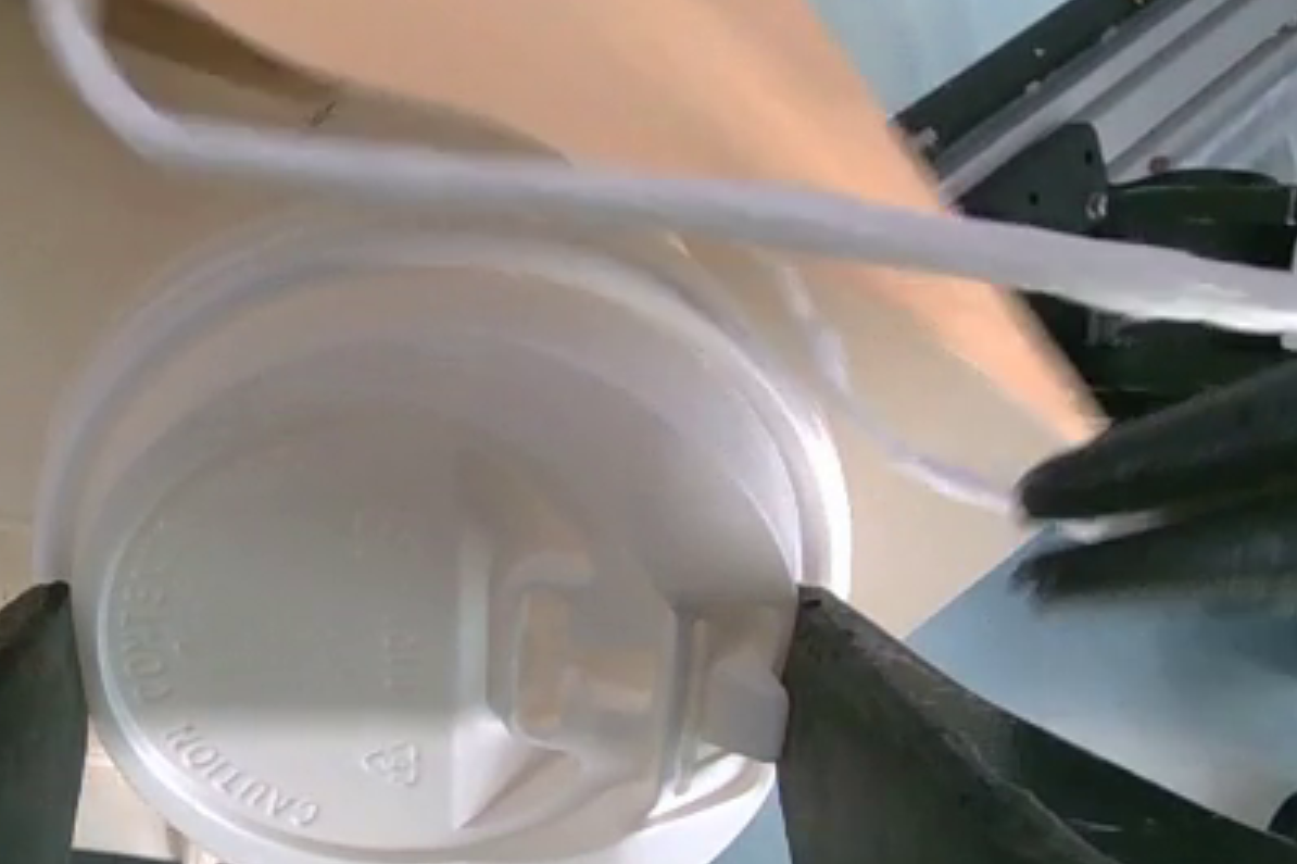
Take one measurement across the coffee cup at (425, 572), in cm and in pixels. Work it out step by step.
Actual size ~ 7.8 cm
Edge pixels: (38, 548), (793, 596)
Size in pixels = sqrt((793 - 38)**2 + (596 - 548)**2) = 757 px
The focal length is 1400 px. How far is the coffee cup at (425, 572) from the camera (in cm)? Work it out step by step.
Distance from the camera = focal length * actual size / size in pixels = 1400 * 7.8 / 757 = 14.4 cm
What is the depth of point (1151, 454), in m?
0.114
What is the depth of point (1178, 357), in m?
0.440
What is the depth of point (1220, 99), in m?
0.649
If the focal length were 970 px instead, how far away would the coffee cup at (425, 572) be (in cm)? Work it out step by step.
Distance from the camera = focal length * actual size / size in pixels = 970 * 7.8 / 757 = 10.0 cm
